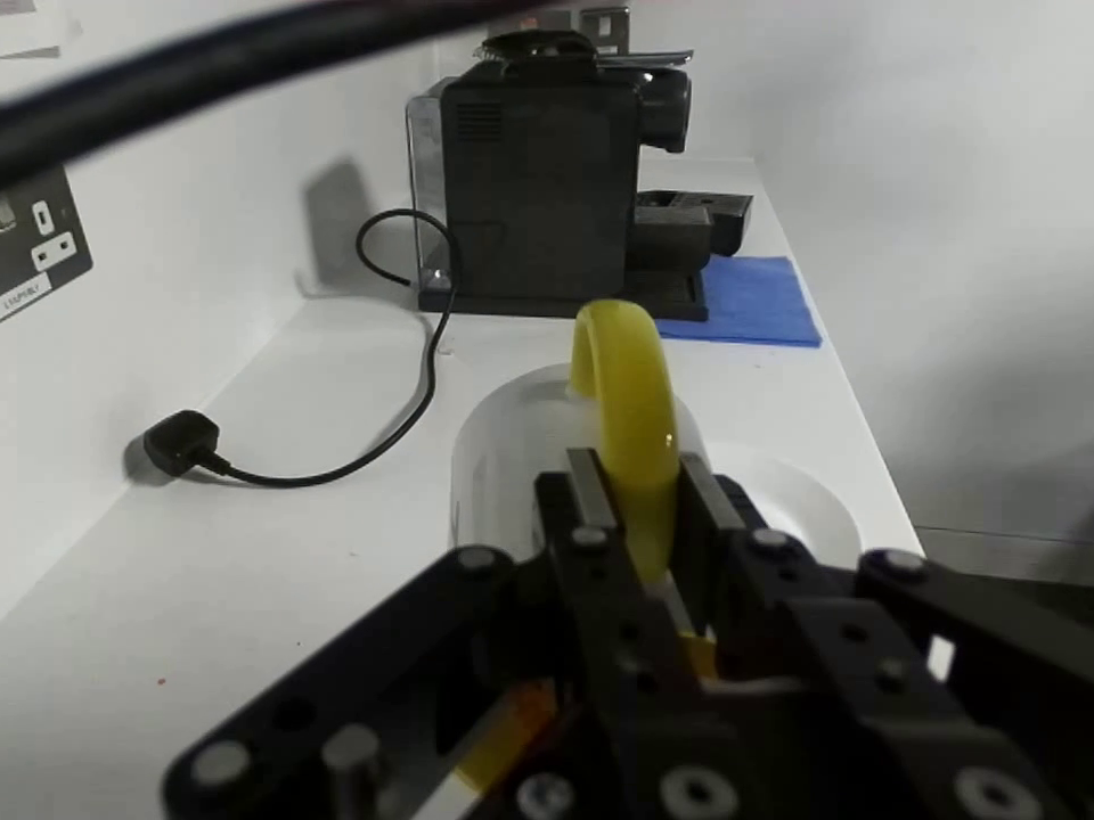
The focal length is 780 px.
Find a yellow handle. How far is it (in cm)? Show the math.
Location: (620, 371)
Opposite edges: (598, 448), (676, 429)
Apparent span = √((676 − 598)² + (448 − 429)²) = 80 px
Real span ≈ 1.6 cm
Distance = focal length × real span / apparent span = 780 × 1.6 / 80 = 15.6 cm
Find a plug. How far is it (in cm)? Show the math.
Location: (179, 442)
Opposite edges: (150, 461), (213, 422)
Apparent span = √((213 − 150)² + (461 − 422)²) = 74 px
Real span ≈ 5.3 cm
Distance = focal length × real span / apparent span = 780 × 5.3 / 74 = 55.9 cm
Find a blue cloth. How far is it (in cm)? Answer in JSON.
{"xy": [751, 283], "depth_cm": 90.3}
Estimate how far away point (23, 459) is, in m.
0.500
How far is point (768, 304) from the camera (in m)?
0.851
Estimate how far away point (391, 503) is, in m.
0.577
